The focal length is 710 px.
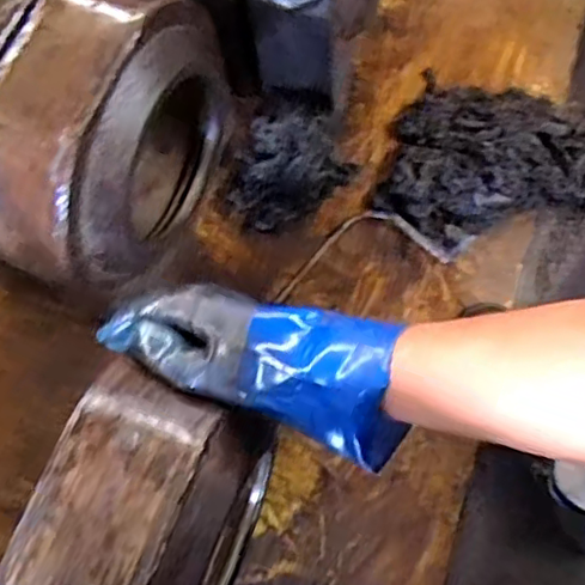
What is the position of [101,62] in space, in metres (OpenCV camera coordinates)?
(-0.151, -0.183, 0.568)

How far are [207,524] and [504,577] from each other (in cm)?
37.7

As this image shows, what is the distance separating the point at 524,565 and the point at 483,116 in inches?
19.52

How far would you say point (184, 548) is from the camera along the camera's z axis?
485 millimetres

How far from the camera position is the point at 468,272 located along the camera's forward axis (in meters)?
0.818

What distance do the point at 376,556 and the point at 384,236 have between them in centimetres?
34.4

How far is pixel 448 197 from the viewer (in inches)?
31.82

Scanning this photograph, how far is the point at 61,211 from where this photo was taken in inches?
22.97

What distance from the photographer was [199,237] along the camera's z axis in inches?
33.66

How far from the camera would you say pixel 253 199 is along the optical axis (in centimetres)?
83.7

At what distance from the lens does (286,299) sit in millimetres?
826

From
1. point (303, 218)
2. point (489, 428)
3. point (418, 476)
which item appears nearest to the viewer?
point (489, 428)

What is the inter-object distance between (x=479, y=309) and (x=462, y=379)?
38.8 cm

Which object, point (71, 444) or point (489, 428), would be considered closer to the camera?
point (489, 428)

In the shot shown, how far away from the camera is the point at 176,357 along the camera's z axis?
0.506 m

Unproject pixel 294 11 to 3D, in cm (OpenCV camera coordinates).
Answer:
(0.2, -28.5, 70.4)

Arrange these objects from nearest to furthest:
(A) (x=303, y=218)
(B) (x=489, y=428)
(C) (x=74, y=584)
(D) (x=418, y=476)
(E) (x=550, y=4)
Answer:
(B) (x=489, y=428)
(C) (x=74, y=584)
(D) (x=418, y=476)
(A) (x=303, y=218)
(E) (x=550, y=4)

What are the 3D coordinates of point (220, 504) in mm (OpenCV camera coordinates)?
(-48, 144, 507)

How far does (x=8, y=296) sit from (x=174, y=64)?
37.2 cm

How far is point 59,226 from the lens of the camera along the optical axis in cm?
59.0

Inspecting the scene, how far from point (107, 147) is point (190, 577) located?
33.1cm

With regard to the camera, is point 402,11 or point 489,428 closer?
point 489,428
